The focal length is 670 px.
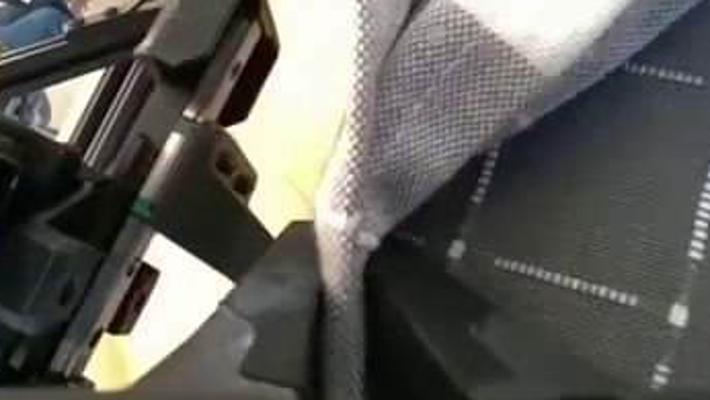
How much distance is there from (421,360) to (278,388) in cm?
2.0

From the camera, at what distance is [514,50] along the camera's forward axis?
10.4 cm

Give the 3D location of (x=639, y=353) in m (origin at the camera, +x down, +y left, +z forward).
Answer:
(0.028, -0.051, 0.131)

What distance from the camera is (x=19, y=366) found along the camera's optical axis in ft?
0.50

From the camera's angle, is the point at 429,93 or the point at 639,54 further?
the point at 639,54

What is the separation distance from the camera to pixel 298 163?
0.25 metres

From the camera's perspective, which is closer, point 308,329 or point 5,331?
point 308,329

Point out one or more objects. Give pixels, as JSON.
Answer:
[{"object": "white band", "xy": [388, 154]}]

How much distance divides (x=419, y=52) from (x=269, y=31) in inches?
3.57

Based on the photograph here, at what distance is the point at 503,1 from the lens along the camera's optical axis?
105 mm

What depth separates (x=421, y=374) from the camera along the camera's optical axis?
7.2 centimetres

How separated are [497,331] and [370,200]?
0.099ft

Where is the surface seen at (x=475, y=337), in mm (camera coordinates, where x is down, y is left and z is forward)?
(13, -11, 69)

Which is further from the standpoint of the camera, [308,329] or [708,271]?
[708,271]

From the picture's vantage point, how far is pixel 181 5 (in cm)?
16.0

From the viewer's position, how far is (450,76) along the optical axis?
0.333ft

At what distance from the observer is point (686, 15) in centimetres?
14.2

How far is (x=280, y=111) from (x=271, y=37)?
89 mm
